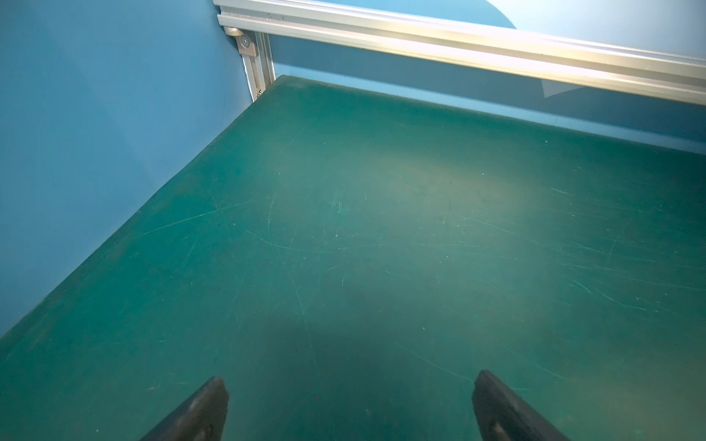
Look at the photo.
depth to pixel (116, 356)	15.2 centimeters
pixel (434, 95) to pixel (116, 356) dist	42.2 centimeters
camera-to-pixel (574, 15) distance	25.9 centimeters
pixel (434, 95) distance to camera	35.3 centimeters
